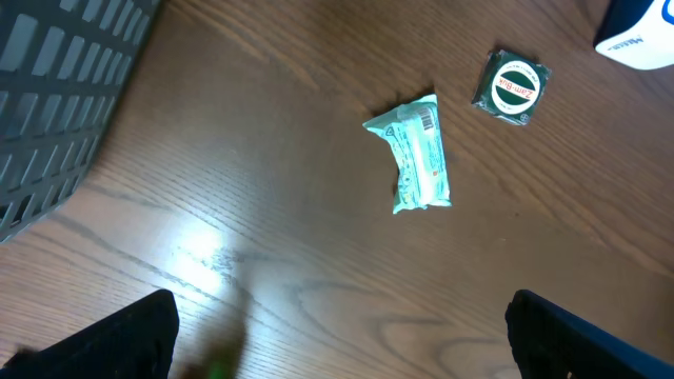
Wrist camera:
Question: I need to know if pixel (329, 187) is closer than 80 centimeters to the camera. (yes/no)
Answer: yes

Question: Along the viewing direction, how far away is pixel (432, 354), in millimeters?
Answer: approx. 448 millimeters

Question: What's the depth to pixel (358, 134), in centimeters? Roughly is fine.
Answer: approx. 37 centimeters

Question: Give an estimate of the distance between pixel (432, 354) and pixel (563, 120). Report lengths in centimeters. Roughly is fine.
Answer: approx. 34 centimeters

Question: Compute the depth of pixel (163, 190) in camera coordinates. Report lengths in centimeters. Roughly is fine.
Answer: approx. 35 centimeters

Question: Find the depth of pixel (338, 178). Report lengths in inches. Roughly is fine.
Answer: approx. 15 inches

